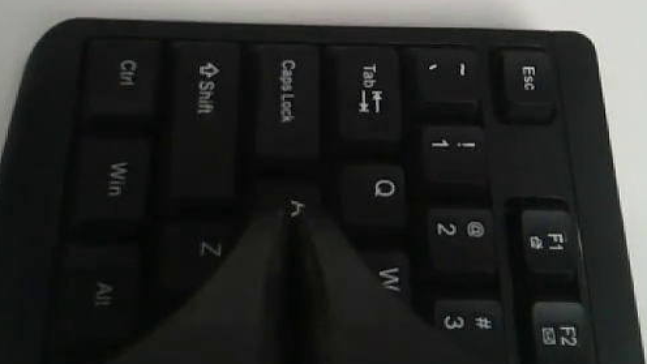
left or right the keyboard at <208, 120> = Left.
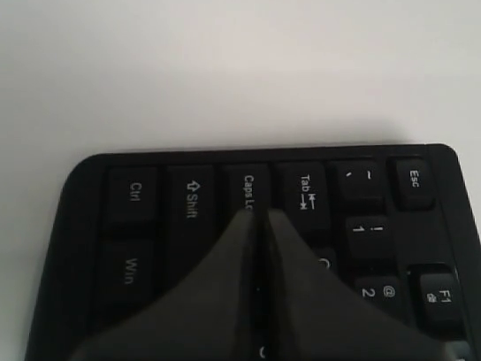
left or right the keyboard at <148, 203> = Left.
